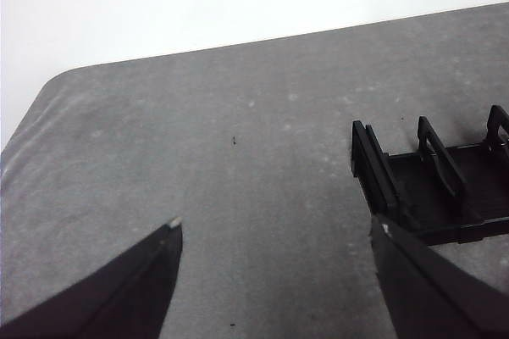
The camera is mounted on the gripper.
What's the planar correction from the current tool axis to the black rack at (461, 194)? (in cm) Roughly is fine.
The gripper should go 17 cm right and 10 cm down.
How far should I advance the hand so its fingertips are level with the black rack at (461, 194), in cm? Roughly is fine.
The black rack at (461, 194): 20 cm.
